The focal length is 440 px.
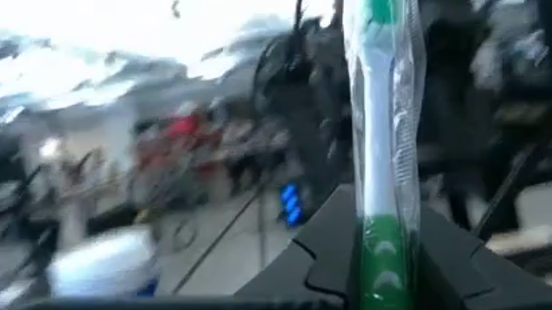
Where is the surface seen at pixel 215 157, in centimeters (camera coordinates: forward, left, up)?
(433.0, 56.7, -2.0)

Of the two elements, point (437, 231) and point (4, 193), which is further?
point (4, 193)

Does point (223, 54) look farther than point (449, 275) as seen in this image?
Yes

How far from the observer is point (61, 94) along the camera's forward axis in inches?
170.12

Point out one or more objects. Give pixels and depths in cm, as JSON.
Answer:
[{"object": "wrapped green toothbrush", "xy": [374, 86], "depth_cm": 8.3}]

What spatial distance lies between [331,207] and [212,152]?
4.281 m

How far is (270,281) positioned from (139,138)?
174.74 inches

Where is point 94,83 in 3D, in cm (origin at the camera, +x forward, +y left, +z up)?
(431.4, 168.9, 67.9)

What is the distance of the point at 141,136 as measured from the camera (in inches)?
169.88

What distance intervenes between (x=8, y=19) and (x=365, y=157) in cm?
484.1

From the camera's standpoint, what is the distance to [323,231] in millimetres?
80

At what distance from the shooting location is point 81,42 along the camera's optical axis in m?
4.235

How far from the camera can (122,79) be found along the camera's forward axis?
4306 mm

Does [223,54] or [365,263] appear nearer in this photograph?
[365,263]

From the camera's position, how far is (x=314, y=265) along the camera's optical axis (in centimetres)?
6.7

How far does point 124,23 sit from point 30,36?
825 millimetres

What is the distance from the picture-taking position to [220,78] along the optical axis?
4.303 m

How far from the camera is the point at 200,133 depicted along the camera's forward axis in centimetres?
432.8
